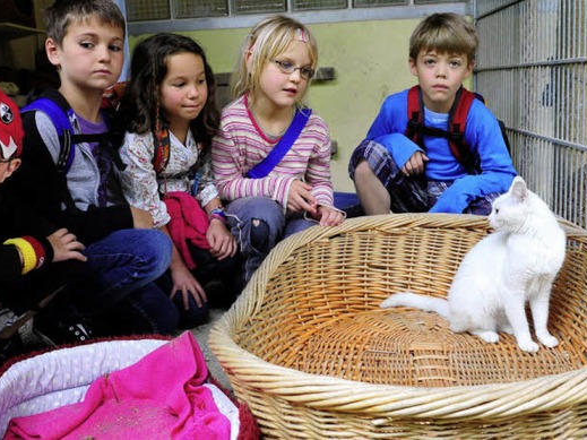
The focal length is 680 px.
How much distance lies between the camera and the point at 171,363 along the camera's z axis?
147 cm

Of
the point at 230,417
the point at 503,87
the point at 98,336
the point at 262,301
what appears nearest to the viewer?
the point at 230,417

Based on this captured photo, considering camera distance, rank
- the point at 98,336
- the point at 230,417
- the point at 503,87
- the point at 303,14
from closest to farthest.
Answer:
the point at 230,417 → the point at 98,336 → the point at 503,87 → the point at 303,14

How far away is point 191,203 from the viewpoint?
2.09 metres

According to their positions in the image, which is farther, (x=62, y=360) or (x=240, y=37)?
(x=240, y=37)

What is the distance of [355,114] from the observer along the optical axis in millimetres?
3448

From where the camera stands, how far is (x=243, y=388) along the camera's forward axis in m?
1.19

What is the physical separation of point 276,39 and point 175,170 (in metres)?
0.51

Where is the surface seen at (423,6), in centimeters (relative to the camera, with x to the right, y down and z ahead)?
(64, -105, 332)

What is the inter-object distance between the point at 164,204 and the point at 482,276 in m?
0.97

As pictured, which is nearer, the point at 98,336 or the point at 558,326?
the point at 558,326

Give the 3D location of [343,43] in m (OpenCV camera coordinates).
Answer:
(0.25, -0.88, 3.37)

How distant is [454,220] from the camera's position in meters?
1.89

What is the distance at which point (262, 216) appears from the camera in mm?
2005

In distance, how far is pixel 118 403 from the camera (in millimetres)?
1507

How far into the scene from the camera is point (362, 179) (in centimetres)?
233

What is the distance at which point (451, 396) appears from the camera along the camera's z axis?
98cm

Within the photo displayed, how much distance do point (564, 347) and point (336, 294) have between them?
2.00 ft

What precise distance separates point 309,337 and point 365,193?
76 centimetres

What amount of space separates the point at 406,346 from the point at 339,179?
1944 millimetres

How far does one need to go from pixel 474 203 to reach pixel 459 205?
3.2 inches

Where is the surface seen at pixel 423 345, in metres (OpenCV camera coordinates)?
(0.31, 0.30, 1.60)
